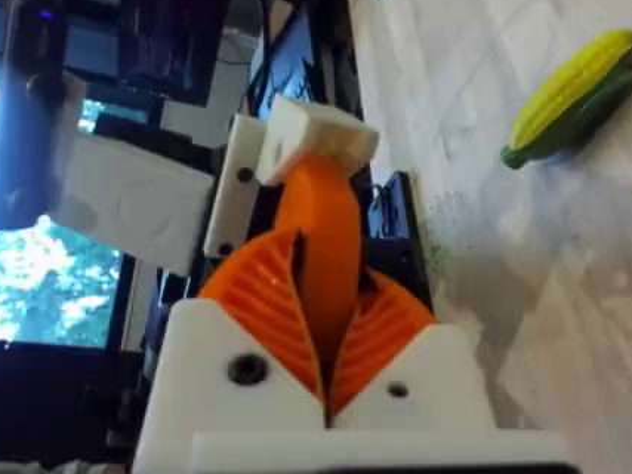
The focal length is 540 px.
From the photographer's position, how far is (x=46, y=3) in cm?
26.7

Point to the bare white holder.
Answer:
[308, 134]

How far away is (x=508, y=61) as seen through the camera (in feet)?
1.254

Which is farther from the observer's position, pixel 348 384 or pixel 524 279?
pixel 524 279

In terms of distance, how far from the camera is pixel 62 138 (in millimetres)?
289

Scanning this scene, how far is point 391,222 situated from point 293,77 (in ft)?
1.304

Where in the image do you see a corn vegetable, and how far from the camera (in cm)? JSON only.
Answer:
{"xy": [577, 92], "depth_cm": 28.0}

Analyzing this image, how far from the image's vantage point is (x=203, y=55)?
1.907 m

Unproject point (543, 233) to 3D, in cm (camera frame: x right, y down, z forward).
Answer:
(13.6, -0.2, 32.2)

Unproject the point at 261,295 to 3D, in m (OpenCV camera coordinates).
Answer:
(-0.018, 0.019, 0.175)

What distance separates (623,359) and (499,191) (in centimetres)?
14.4

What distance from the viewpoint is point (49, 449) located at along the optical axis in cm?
172.4

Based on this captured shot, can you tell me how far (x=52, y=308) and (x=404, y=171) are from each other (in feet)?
8.484

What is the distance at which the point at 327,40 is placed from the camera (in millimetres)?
801

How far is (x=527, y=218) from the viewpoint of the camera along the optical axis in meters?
0.338

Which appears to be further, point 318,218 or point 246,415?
point 318,218

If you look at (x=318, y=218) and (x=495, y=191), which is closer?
(x=318, y=218)

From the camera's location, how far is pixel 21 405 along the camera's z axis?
1.735m

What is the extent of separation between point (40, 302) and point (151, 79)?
4.606 feet
